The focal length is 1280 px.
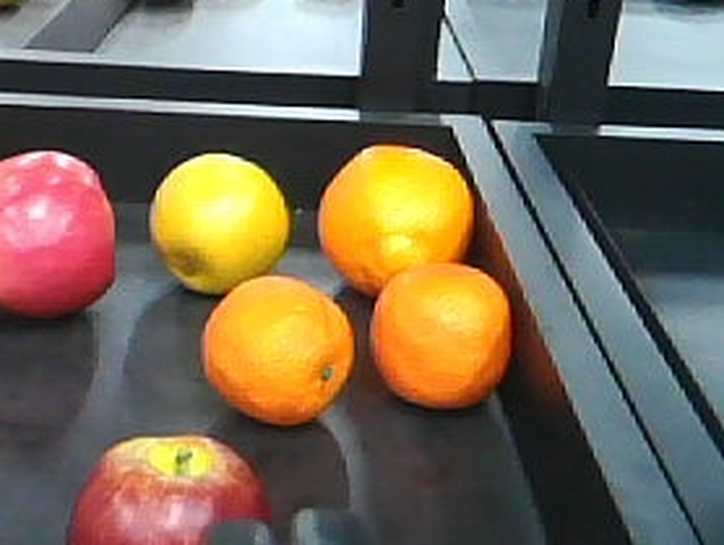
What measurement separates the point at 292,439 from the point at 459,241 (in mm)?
190

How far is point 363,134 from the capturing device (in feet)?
2.974

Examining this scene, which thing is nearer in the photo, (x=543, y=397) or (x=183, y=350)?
(x=543, y=397)

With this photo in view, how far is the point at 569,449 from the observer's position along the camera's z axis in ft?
1.837

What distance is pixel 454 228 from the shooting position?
0.766 metres

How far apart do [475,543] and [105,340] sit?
0.837 feet

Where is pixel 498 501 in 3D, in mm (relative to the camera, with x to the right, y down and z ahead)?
(63, 107, 607)

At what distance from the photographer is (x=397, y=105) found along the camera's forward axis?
0.932 metres

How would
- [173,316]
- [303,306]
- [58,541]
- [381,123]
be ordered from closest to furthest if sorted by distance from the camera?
1. [58,541]
2. [303,306]
3. [173,316]
4. [381,123]

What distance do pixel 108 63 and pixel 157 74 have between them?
0.039 meters

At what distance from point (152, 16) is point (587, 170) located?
25.32 inches

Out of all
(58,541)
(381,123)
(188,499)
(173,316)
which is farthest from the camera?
(381,123)

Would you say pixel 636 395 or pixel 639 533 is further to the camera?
pixel 636 395

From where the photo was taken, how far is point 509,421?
0.665m

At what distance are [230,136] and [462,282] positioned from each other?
0.974ft

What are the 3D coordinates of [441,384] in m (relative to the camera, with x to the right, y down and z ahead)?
(0.039, 0.056, 0.651)

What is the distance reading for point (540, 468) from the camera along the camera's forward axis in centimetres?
60.1

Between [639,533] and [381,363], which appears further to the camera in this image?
[381,363]

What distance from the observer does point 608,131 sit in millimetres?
919

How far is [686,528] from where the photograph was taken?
0.481m

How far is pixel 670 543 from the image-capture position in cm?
47.1

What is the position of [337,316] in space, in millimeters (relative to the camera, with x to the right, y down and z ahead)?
(-13, 22, 644)

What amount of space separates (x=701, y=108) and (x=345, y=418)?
0.485 m
